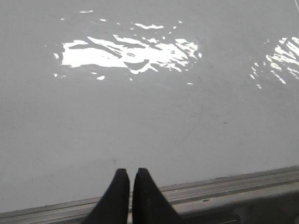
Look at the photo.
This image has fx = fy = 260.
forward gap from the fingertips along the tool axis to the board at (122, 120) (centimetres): 7.7
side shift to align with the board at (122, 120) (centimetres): 0.7 left
